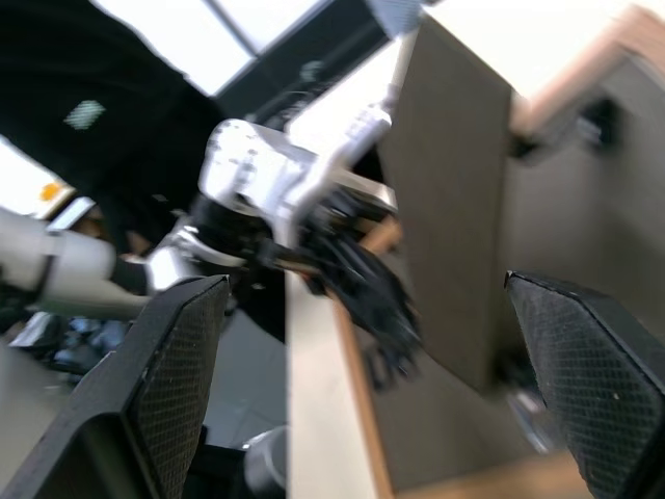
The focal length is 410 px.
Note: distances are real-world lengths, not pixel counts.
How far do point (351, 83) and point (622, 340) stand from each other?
0.759m

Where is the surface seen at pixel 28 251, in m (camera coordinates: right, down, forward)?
(-0.224, 0.002, 0.304)

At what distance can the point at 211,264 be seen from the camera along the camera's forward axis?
36.8 centimetres

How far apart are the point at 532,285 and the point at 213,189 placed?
0.286m

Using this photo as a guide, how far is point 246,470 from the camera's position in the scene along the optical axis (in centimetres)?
43.6

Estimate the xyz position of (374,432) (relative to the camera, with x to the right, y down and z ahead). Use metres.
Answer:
(0.029, 0.113, 0.251)

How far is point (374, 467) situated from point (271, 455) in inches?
8.41

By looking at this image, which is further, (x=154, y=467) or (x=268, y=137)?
(x=268, y=137)

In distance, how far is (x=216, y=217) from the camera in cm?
34.6

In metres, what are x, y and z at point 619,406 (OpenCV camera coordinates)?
(0.045, 0.024, 0.062)

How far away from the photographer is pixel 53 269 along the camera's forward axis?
31.3 centimetres

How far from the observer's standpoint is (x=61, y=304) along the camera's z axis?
32.1 cm

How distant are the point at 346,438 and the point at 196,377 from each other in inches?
10.27

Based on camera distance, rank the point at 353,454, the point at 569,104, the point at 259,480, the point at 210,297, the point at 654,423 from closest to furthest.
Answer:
the point at 654,423 → the point at 210,297 → the point at 569,104 → the point at 353,454 → the point at 259,480

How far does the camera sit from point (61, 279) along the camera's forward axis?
0.317m

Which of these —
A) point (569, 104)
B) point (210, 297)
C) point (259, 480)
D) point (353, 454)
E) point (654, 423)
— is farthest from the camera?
point (259, 480)

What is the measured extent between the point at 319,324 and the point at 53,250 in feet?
0.767

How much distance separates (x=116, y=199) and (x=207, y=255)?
582 mm

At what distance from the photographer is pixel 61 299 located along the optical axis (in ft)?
1.049

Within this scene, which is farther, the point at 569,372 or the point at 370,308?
the point at 370,308

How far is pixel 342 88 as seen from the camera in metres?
0.771

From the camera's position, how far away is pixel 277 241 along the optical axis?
25.1 cm
